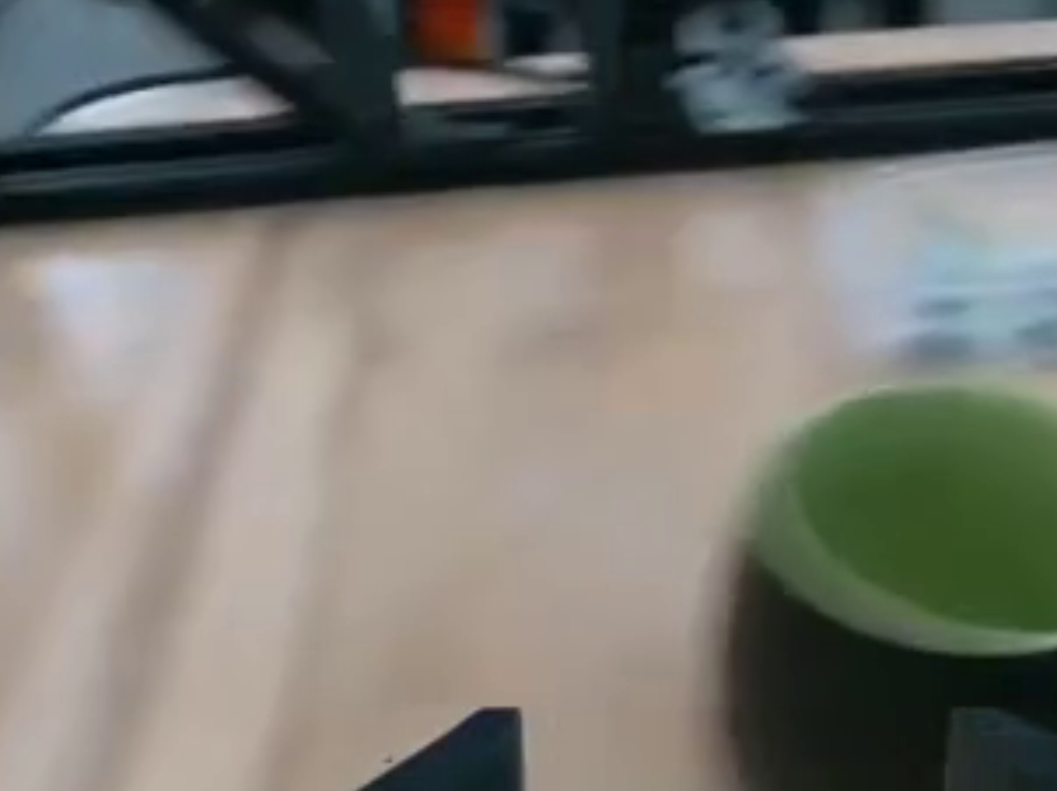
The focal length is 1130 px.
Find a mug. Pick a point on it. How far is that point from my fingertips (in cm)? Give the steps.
Where the fingertips would meet: pixel (732, 750), depth: about 10.9 cm
Mug: pixel (971, 558), depth: about 26.6 cm
Forward = object depth - fingertip depth = 26.6 - 10.9 = 15.7 cm
Right of the fingertips: about 7.1 cm
Down from the fingertips: about -1.8 cm
Total distance = sqrt(forward^2 + right^2 + down^2) = sqrt(15.7^2 + 7.1^2 + (-1.8)^2) = 17.3 cm
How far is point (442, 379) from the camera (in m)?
0.455
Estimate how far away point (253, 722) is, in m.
0.328
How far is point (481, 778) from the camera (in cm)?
8.7
